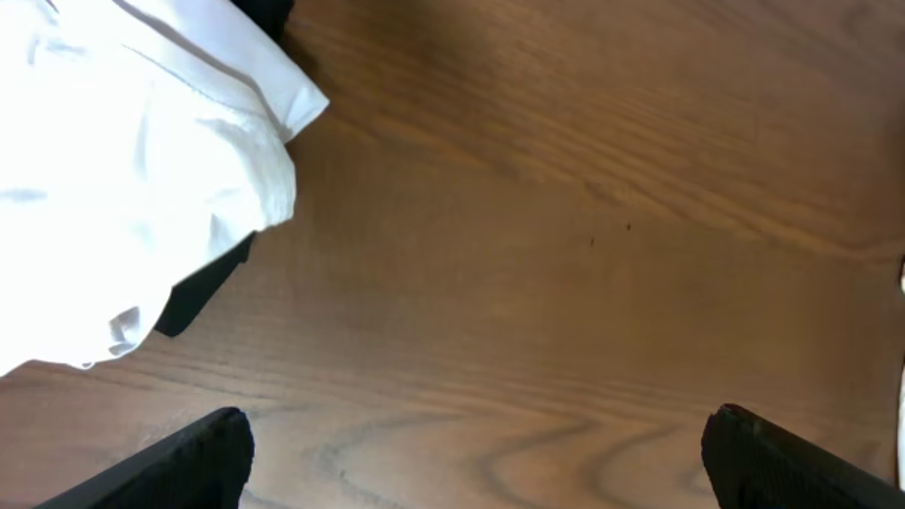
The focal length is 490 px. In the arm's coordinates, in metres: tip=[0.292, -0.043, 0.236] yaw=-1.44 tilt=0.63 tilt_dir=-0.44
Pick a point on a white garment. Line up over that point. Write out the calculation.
White garment: at (146, 168)
Where the gripper would land: (343, 330)
Offset right in the image ≈ -0.096 m
Offset up in the image ≈ 0.080 m
Image right, in the arm's axes = (cos(yaw), sin(yaw)) = (cos(-1.44), sin(-1.44)) = (0.130, -0.991)
Image up, in the arm's axes = (-sin(yaw), cos(yaw)) = (0.991, 0.130)
Move = offset right × image right + offset up × image up = -0.096 × (0.130, -0.991) + 0.080 × (0.991, 0.130) = (0.067, 0.106) m
New position = tip + move = (0.292, -0.043) + (0.067, 0.106) = (0.359, 0.063) m
Length of the move = √(0.067² + 0.106²) = 0.125 m
Lined up to begin with (within 0.02 m)? 0.125 ≥ 0.02, so no
